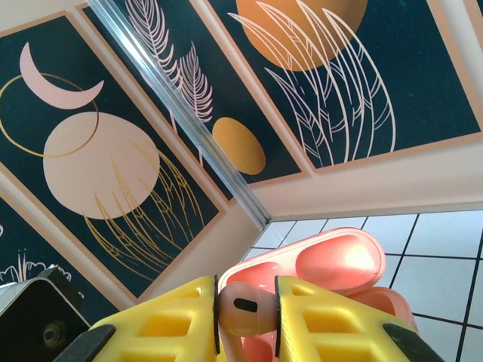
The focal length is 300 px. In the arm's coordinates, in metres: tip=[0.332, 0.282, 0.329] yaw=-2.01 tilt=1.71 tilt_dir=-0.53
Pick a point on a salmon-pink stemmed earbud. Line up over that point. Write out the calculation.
Salmon-pink stemmed earbud: pixel (247, 305)
Where the gripper would land: (247, 294)
Offset right in the image ≈ 0.002 m
Offset up in the image ≈ -0.010 m
Image right, in the arm's axes = (cos(yaw), sin(yaw)) = (cos(-2.01), sin(-2.01)) = (-0.425, -0.905)
Image up, in the arm's axes = (-sin(yaw), cos(yaw)) = (0.905, -0.425)
Move = offset right × image right + offset up × image up = 0.002 × (-0.425, -0.905) + (-0.010) × (0.905, -0.425) = (-0.010, 0.002) m
Target = tip + move = (0.332, 0.282) + (-0.010, 0.002) = (0.322, 0.284) m
Length of the move = √((-0.010)² + 0.002²) = 0.010 m
Lined up before the move (within 0.02 m)? 0.010 < 0.02, so yes
